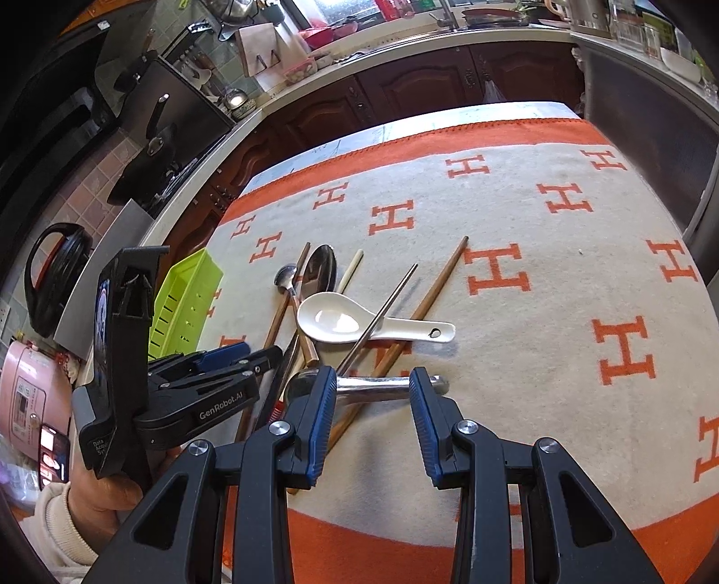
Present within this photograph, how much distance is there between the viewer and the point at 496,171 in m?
0.246

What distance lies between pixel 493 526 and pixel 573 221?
0.237 metres

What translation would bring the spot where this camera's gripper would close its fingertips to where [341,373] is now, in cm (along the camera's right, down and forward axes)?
(-2.3, 1.0, 6.1)

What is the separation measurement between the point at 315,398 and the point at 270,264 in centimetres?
25.4

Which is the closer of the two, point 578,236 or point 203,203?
point 578,236

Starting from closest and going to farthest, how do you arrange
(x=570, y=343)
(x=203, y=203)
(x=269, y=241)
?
(x=570, y=343)
(x=269, y=241)
(x=203, y=203)

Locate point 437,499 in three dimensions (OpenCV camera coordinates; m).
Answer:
(0.038, 0.112, 0.130)

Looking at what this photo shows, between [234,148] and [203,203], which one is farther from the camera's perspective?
[234,148]

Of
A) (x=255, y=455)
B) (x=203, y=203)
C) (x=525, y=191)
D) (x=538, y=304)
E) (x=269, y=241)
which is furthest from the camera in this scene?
(x=203, y=203)

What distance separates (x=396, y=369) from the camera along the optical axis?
18.5cm

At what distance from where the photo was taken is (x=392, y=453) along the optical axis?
0.156 metres

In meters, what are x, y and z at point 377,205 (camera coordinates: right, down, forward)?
(0.006, -0.113, 0.287)

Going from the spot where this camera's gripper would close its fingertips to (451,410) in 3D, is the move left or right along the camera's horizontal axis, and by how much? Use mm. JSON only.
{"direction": "right", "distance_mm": 27}

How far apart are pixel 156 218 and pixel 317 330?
1.948 feet

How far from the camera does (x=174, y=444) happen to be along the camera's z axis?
10.2 cm

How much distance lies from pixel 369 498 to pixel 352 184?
1.117 ft

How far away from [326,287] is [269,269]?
0.117 metres

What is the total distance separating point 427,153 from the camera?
309 mm

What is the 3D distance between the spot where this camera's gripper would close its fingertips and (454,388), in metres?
0.062

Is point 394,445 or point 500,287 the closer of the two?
point 394,445

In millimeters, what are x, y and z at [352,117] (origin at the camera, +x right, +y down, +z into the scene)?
(-66, -647, 764)

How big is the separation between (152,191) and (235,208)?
45.5 cm

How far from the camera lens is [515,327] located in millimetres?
165

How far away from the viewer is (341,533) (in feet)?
0.446

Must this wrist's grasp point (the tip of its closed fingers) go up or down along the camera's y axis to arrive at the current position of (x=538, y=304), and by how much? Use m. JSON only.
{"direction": "up", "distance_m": 0.040}

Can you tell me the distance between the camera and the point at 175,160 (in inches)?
25.57

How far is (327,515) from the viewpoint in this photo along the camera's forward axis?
14.6 centimetres
